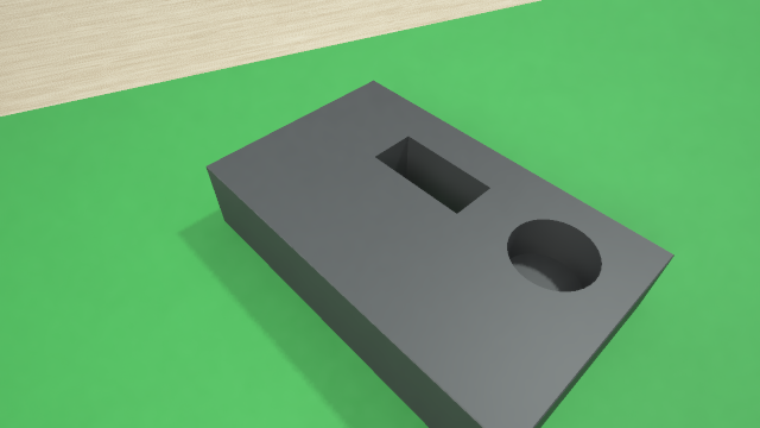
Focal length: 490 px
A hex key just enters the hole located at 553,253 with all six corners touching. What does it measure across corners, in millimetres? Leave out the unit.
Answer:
44
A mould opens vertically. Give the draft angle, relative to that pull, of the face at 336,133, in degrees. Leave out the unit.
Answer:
90
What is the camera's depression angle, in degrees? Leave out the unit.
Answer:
47
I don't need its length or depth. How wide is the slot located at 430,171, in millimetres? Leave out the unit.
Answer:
28
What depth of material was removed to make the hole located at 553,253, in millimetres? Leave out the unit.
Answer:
28
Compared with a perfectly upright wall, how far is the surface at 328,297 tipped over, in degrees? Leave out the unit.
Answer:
0
